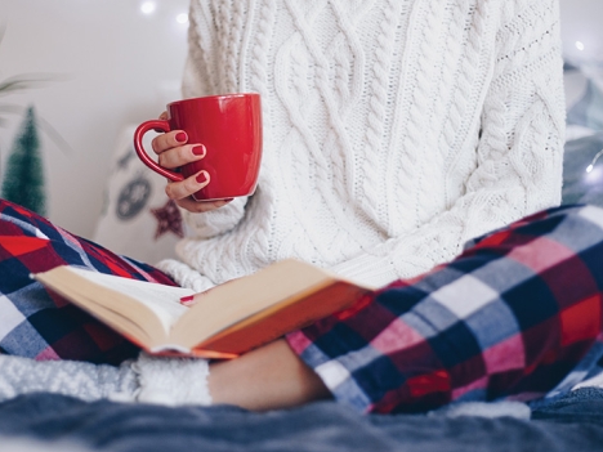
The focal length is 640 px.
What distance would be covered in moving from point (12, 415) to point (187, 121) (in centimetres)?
37

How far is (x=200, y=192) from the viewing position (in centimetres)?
76

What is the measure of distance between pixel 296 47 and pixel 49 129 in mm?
1352

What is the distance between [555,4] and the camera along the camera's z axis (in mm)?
921

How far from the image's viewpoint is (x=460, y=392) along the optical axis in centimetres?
56

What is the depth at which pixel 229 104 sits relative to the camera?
704 mm

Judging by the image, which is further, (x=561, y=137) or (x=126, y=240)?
(x=126, y=240)

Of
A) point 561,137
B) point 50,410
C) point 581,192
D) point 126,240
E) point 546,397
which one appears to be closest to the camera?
point 50,410

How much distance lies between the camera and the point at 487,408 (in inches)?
22.7

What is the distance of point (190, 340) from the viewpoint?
1.61 feet

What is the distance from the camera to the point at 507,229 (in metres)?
0.60

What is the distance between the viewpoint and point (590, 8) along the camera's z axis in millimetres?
1378

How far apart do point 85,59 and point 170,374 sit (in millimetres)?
1650

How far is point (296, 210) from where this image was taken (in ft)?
3.09

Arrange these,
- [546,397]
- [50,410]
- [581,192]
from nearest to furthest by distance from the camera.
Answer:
[50,410], [546,397], [581,192]

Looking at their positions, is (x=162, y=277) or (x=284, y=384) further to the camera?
(x=162, y=277)

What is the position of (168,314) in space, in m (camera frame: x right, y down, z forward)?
(-0.11, 0.07, 0.52)

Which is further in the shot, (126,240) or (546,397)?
(126,240)

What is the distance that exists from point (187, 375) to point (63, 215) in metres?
1.64

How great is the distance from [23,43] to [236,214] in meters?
1.46

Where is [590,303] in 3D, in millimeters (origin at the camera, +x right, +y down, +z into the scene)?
(236, 63, 539)

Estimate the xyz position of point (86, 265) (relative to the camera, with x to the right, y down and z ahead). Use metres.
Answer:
(-0.25, 0.05, 0.74)

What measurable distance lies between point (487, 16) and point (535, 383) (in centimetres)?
55
